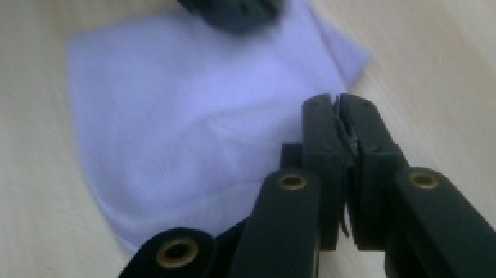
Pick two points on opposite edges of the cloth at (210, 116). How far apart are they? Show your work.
Physical size ≈ 10.4 cm
Endpoints: (80, 153), (358, 76)
Size in the image = sqrt((358 - 80)^2 + (153 - 76)^2) = 288 px
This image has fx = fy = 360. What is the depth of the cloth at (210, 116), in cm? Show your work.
Depth = focal length * physical size / size in the image = 360 * 10.4 / 288 = 13.0 cm
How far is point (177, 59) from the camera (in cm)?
13.6
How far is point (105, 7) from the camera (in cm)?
14.4
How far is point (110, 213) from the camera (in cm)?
11.8
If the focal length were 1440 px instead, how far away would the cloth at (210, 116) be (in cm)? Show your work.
Depth = focal length * physical size / size in the image = 1440 * 10.4 / 288 = 52.0 cm
